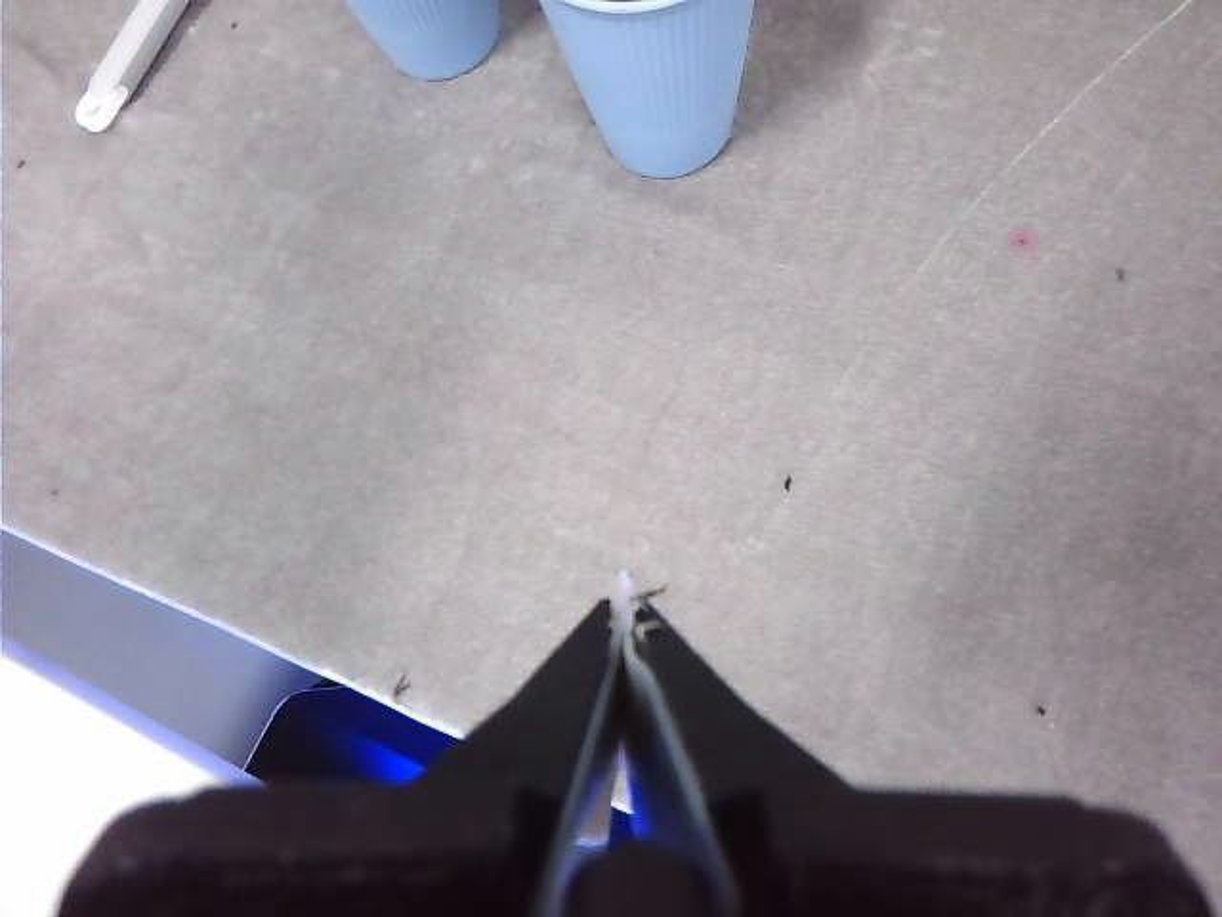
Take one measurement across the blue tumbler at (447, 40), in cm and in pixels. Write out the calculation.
Physical size ≈ 5.2 cm
Endpoints: (373, 40), (495, 40)
Size in the image = 495 - 373 = 122 px
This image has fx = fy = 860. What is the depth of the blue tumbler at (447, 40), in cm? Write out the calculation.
Depth = focal length × physical size / size in the image = 860 × 5.2 / 122 = 36.7 cm
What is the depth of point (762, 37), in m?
0.37
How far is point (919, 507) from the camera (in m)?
0.31
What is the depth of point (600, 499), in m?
0.33
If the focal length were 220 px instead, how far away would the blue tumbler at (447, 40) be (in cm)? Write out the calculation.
Depth = focal length × physical size / size in the image = 220 × 5.2 / 122 = 9.4 cm
